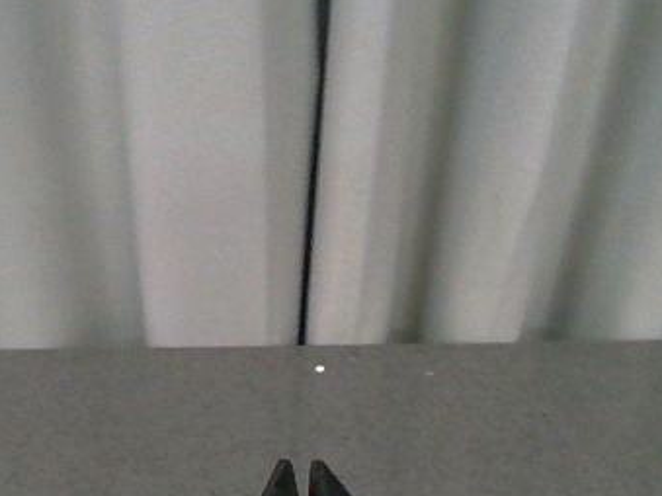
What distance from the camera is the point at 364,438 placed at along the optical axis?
0.54m

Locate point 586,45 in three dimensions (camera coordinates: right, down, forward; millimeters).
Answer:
(167, -133, 555)

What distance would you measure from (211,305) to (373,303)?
12.9cm

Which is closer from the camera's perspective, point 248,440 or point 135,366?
point 248,440

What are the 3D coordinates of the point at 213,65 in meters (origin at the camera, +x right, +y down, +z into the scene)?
(-0.076, -0.118, 0.507)

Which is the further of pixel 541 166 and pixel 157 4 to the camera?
pixel 541 166

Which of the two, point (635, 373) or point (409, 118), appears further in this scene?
point (635, 373)

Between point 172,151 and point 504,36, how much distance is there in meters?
0.24

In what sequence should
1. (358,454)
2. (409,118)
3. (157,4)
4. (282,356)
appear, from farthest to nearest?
(282,356)
(409,118)
(358,454)
(157,4)

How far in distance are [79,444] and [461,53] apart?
384 millimetres

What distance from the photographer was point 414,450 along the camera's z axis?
0.53 meters

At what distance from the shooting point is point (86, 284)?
611 mm

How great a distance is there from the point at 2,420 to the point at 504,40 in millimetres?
437

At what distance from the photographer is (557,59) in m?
0.54

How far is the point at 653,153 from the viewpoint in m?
0.63

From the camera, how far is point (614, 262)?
676mm

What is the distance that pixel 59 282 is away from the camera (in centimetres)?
59.2

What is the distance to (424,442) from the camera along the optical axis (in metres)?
0.54

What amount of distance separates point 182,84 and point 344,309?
0.721ft

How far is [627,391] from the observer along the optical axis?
61.3cm

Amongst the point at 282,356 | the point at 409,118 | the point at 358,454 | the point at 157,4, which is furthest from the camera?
the point at 282,356

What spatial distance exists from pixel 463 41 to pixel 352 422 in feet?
0.92

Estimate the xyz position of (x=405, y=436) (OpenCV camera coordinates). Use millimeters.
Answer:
(51, 131, 545)
